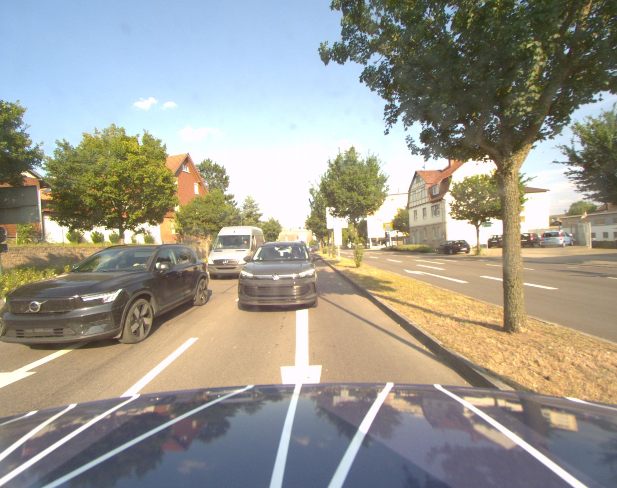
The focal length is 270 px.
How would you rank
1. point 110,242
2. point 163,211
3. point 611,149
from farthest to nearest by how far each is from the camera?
1. point 110,242
2. point 163,211
3. point 611,149

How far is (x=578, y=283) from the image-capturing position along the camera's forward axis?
959 centimetres

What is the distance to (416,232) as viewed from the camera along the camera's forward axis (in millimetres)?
43212

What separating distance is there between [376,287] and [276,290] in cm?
452

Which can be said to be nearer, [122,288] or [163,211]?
[122,288]

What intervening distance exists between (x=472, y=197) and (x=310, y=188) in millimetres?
13794

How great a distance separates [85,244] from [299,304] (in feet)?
84.3

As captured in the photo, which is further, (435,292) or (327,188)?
(327,188)

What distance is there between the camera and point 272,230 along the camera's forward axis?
5024cm

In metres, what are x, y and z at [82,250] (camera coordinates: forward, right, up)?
(20.68, -17.93, -0.48)

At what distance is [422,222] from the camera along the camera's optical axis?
40684 millimetres

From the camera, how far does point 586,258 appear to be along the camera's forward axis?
1767 centimetres

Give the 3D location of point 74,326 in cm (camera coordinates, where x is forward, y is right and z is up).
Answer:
(347, -312, -109)

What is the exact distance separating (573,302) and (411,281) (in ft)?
15.5

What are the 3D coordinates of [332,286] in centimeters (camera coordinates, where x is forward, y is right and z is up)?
(1030, 90, -163)

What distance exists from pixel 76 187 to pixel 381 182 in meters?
16.5

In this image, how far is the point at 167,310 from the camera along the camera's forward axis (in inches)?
204

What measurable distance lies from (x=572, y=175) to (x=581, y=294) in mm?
10718

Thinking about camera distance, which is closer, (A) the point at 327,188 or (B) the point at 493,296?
(B) the point at 493,296

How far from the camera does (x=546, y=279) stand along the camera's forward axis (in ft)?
35.0

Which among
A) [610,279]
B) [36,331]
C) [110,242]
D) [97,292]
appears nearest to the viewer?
[36,331]

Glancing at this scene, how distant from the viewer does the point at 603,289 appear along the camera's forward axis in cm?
839

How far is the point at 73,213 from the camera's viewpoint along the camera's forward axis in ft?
44.7
